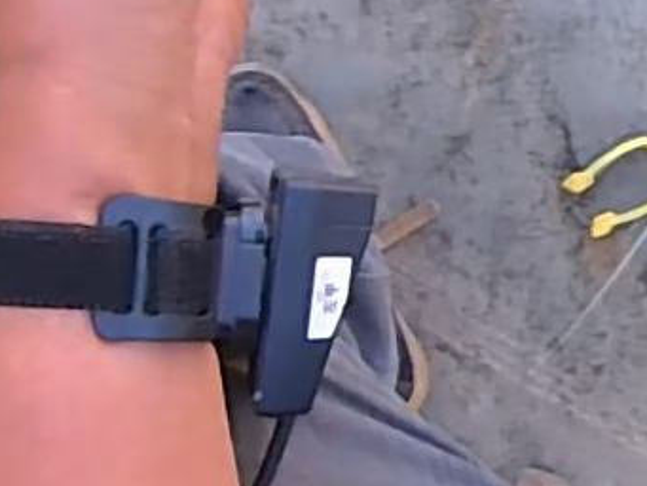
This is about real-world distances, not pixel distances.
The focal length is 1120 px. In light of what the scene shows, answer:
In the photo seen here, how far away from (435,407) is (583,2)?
301mm

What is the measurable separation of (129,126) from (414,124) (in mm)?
515

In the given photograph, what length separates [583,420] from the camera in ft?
2.551

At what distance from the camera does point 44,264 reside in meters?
0.282

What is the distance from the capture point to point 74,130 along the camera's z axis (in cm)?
28.2

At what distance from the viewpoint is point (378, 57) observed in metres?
0.787

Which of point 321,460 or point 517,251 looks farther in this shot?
point 517,251

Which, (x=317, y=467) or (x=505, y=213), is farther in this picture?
(x=505, y=213)

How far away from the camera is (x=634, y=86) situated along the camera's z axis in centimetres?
76.4

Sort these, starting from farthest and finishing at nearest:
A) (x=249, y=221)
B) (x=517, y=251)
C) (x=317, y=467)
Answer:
(x=517, y=251), (x=317, y=467), (x=249, y=221)

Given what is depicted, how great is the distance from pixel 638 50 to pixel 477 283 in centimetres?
20.0

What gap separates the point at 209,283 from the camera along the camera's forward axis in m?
0.298

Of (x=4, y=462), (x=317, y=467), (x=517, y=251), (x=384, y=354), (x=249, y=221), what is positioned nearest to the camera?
(x=4, y=462)

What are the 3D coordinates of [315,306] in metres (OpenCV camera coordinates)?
(-0.002, 0.018, 0.325)

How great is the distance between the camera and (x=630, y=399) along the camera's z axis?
2.538 ft

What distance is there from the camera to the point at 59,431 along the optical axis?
28.1 cm

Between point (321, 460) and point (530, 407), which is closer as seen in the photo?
point (321, 460)

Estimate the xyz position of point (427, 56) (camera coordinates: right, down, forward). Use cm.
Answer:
(7.4, -13.1, 78.5)

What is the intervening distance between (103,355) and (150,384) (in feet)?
0.047

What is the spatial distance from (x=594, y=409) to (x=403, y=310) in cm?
15.4

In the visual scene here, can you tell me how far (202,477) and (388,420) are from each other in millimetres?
121

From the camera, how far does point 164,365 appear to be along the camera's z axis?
29.4 centimetres

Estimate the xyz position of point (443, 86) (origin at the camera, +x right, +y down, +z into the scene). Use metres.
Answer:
(0.084, -0.110, 0.782)
